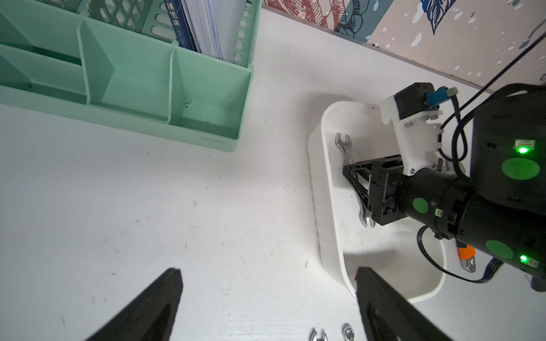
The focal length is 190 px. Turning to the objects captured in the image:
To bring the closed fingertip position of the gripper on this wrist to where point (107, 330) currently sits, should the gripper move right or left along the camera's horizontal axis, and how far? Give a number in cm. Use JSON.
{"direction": "left", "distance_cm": 5.1}

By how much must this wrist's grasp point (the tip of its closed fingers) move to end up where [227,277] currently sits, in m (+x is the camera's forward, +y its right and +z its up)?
(0.144, -0.053, -0.079)

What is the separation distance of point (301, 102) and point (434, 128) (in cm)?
19.6

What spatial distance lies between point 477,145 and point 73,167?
0.400 metres

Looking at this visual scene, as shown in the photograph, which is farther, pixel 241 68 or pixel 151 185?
pixel 151 185

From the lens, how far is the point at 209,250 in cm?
24.2

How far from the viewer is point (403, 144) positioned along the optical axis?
20.9cm

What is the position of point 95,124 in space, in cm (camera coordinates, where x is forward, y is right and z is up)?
(24.3, -22.0, 5.0)

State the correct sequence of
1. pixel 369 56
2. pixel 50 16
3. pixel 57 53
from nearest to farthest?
pixel 50 16 < pixel 57 53 < pixel 369 56

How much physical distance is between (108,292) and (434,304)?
18.23 inches

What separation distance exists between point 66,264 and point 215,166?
18.2 cm

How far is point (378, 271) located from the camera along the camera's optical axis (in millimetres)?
289

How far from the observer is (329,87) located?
0.373 meters

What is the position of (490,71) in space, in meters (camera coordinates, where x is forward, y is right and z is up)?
(0.535, 0.619, 0.250)

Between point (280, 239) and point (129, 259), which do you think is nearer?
point (129, 259)

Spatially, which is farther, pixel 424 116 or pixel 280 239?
pixel 280 239

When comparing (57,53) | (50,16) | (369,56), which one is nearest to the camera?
(50,16)

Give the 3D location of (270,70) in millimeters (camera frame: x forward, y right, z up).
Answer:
(343, 1, 160)

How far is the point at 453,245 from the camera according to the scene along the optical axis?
1.173 ft

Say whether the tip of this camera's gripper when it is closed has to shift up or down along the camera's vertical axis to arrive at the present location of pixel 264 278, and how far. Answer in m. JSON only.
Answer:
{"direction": "down", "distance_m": 0.087}

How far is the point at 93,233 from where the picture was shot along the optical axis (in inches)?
8.42

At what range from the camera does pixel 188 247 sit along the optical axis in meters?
0.236

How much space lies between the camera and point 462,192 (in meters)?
0.171

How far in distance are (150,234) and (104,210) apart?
5.7 centimetres

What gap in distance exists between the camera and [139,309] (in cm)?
6.7

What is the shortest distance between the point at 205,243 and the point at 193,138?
0.127m

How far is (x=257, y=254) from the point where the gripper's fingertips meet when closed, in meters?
0.172
